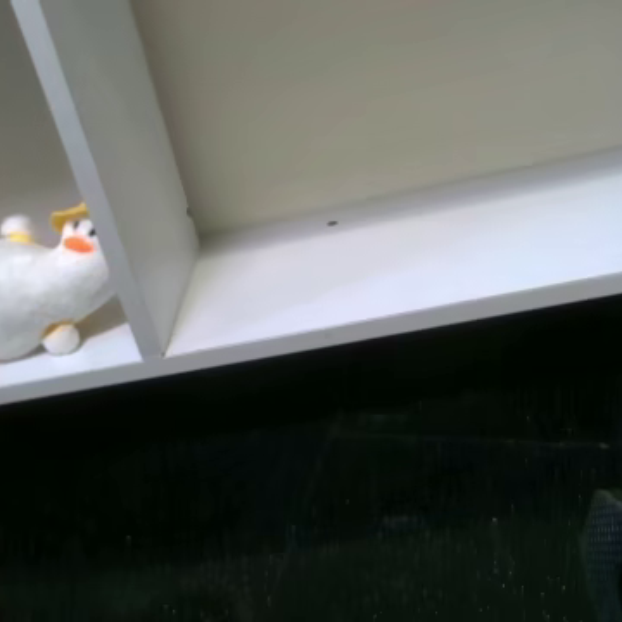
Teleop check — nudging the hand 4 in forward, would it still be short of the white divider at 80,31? yes
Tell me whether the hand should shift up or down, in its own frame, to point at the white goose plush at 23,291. down
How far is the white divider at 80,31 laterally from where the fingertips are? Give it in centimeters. 9.1 cm left
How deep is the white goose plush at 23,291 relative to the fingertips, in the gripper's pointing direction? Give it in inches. approximately 8.9 in
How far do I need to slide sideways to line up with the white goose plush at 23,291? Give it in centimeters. 14.0 cm left
